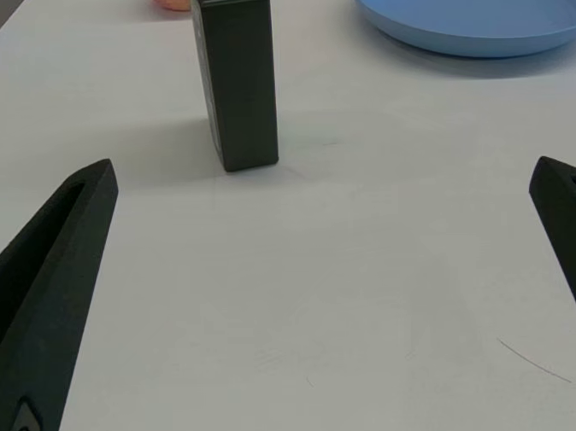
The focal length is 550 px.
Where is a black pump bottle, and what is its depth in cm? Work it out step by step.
Pixel: (231, 0)
Edge pixels: (195, 32), (271, 28)
Apparent size = √((271 − 195)² + (32 − 28)²) = 76 px
Physical size ≈ 3.7 cm
Depth = focal length × physical size ÷ apparent size = 550 × 3.7 ÷ 76 = 26.8 cm
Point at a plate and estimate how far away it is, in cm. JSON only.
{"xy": [470, 0], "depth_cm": 47.3}
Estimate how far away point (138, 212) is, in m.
0.297
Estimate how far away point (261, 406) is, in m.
0.210
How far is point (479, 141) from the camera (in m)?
0.330
